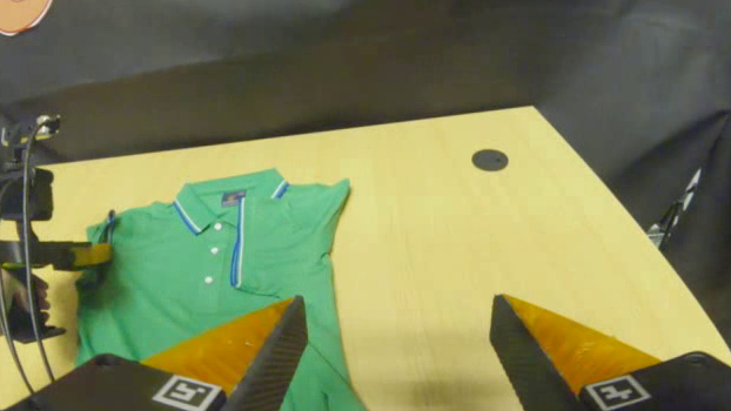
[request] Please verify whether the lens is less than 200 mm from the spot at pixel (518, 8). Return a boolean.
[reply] false
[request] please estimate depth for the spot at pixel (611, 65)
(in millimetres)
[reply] about 496 mm
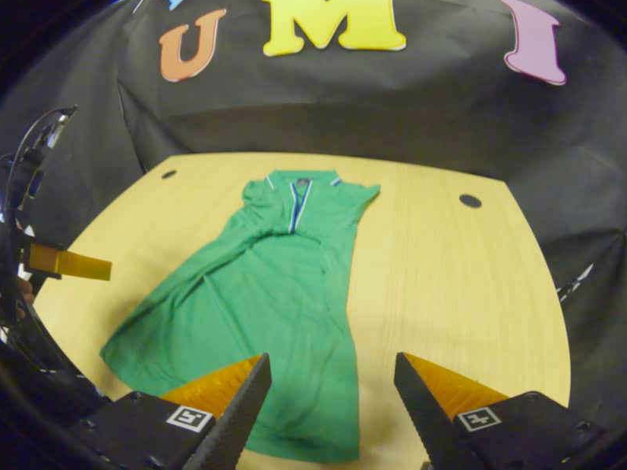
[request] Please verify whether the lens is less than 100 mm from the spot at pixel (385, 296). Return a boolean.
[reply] false
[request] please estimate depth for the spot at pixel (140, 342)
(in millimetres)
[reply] about 275 mm
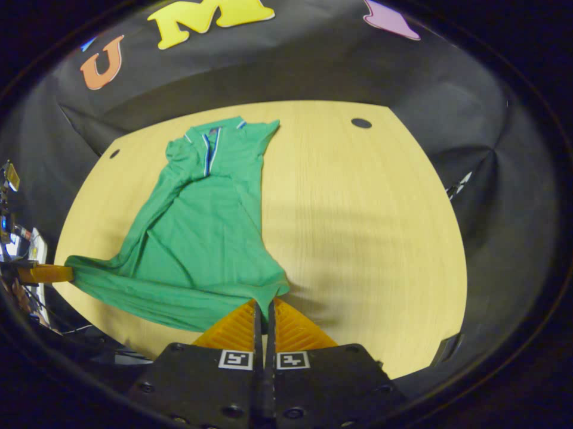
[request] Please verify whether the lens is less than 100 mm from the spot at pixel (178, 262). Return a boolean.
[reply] false
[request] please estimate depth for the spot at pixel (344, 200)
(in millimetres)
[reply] about 247 mm
